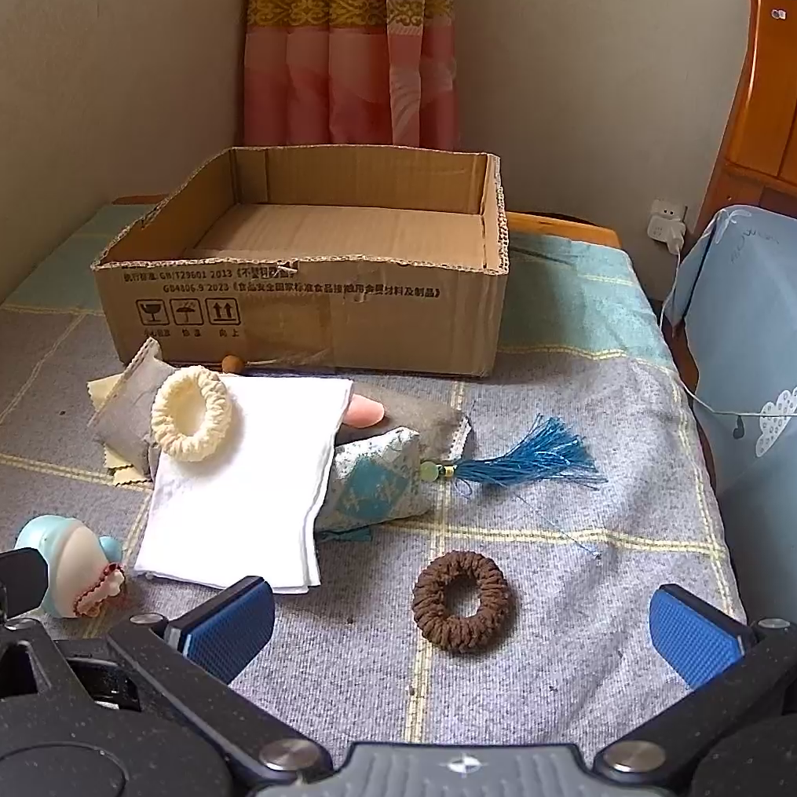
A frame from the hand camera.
> If we want the brown scrunchie at (451, 632) and the cream scrunchie at (193, 402) less likely to touch, which way should the brown scrunchie at (451, 632) be nudged sideways in the picture, left or right?
Right.
> If the cream scrunchie at (193, 402) tows the brown scrunchie at (451, 632) behind it, which way is the pair heading in the image, right or left?
Left.
